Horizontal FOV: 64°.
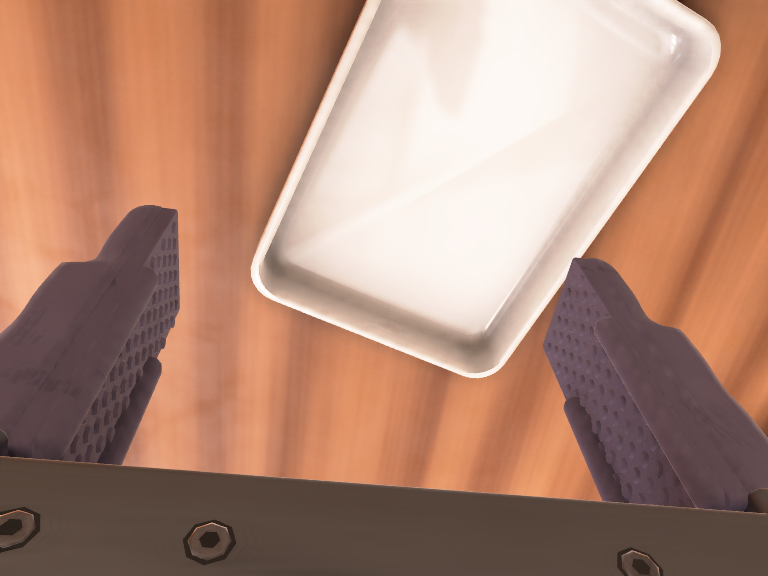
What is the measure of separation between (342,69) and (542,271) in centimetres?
13.3

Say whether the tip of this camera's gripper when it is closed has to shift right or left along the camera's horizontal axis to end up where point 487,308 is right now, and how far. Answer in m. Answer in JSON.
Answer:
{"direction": "right", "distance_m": 0.055}

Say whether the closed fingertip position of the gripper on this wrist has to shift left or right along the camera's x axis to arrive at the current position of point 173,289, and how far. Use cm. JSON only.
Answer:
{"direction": "left", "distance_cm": 4.7}

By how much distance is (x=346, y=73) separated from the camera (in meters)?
0.230

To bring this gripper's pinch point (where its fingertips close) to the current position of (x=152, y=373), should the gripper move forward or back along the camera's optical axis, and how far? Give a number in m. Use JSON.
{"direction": "back", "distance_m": 0.028}

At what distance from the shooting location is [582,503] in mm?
69

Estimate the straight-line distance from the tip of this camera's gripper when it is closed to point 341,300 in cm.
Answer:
14.6

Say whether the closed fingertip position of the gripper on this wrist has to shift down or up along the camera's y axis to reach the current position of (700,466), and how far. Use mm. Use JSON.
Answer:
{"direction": "down", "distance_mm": 29}

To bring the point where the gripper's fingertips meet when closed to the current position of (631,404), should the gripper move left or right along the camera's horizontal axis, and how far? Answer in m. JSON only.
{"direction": "right", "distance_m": 0.049}

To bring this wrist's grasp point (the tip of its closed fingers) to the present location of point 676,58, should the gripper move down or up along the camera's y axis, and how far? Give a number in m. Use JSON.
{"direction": "up", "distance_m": 0.093}

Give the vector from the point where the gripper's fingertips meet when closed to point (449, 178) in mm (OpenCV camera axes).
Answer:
(32, -48, 123)

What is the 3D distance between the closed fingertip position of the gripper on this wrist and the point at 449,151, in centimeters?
13.4

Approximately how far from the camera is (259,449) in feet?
1.163

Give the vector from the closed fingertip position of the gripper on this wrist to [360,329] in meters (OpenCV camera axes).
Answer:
(-0.009, 0.021, 0.132)

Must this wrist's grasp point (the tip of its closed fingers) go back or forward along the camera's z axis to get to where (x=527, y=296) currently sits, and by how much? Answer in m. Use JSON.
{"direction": "forward", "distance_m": 0.142}

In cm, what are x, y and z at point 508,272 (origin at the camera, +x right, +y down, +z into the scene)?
(6.1, -0.8, 30.0)

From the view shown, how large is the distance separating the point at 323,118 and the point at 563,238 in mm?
125

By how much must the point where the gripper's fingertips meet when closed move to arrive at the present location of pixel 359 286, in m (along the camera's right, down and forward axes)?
(-0.010, 0.001, 0.147)

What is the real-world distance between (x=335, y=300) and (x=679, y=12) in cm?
18.4

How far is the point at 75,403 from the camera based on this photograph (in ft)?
0.281
